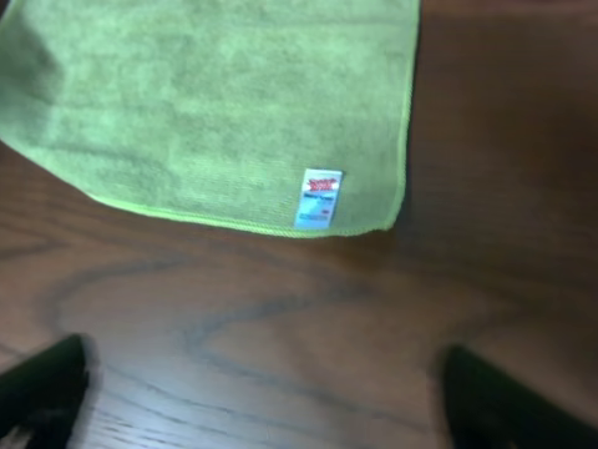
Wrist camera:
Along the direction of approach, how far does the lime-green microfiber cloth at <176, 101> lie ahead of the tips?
0.204 meters.
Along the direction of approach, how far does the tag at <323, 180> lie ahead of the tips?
0.156 meters.
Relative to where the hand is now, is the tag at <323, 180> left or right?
Right.
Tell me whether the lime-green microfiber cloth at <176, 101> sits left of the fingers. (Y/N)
Y.
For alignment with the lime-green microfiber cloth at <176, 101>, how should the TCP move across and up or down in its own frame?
0.059 meters left, then 0.033 meters up.
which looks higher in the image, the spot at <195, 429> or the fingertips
The fingertips.
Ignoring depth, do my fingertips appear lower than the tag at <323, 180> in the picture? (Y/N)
Y.
